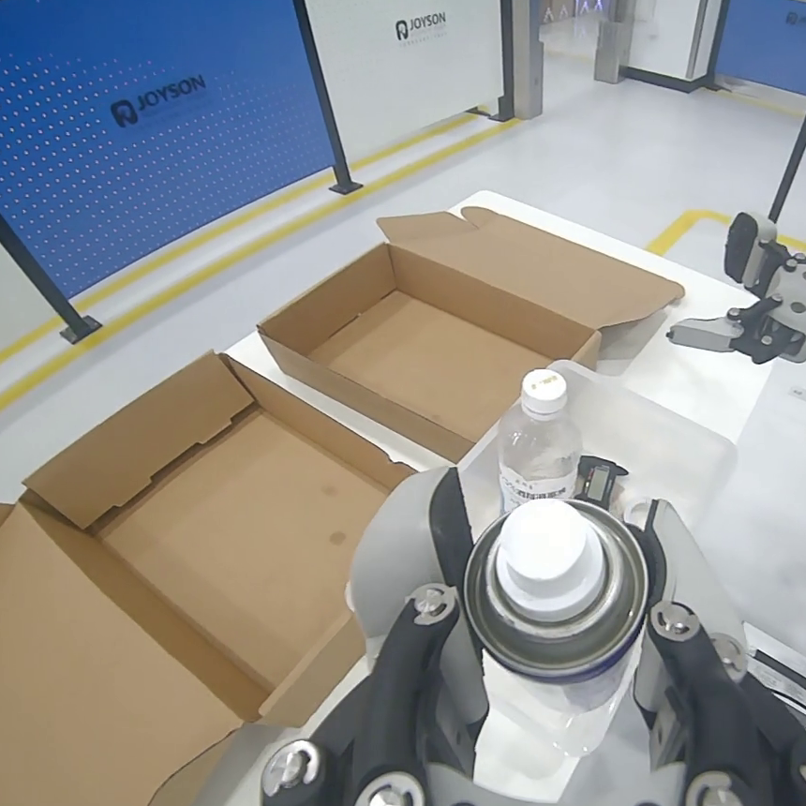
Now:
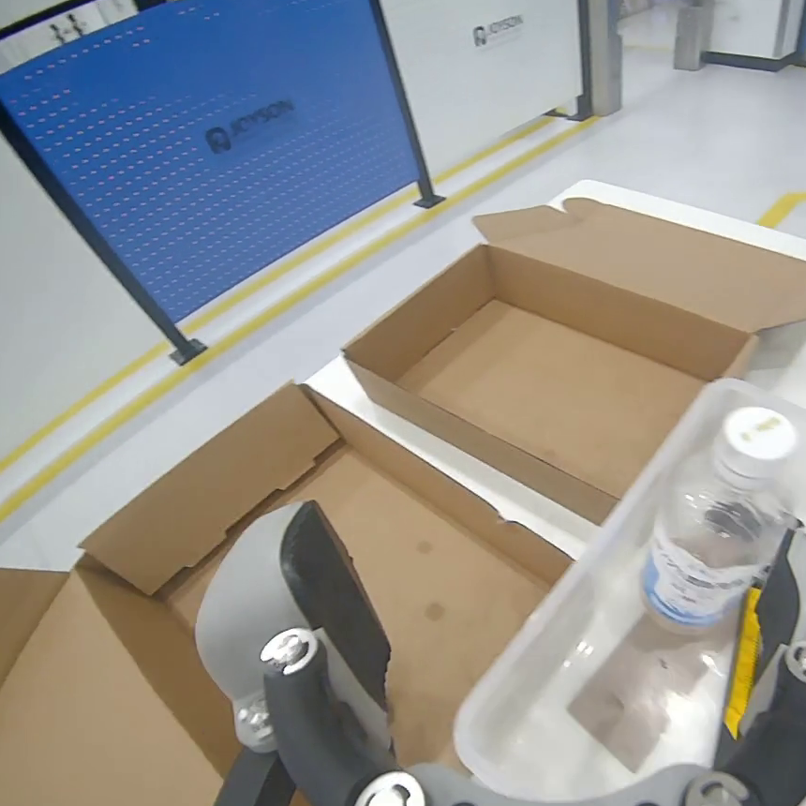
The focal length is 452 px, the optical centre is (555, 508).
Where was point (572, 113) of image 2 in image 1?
[493, 113]
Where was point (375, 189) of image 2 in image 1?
[289, 171]
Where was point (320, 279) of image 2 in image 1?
[228, 259]
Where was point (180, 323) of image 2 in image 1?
[73, 299]
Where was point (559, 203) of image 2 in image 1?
[458, 211]
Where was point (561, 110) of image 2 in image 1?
[484, 108]
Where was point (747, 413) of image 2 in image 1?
[539, 373]
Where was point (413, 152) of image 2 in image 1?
[330, 138]
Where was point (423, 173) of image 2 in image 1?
[339, 160]
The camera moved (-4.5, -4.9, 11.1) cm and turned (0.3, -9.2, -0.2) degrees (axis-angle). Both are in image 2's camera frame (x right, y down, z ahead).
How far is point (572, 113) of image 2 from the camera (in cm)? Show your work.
Match in image 1: (493, 113)
Lens distortion: too large to triangulate
Estimated depth ≈ 298.4 cm
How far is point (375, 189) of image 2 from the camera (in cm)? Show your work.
Match in image 1: (289, 171)
Lens distortion: too large to triangulate
Estimated depth ≈ 221.6 cm
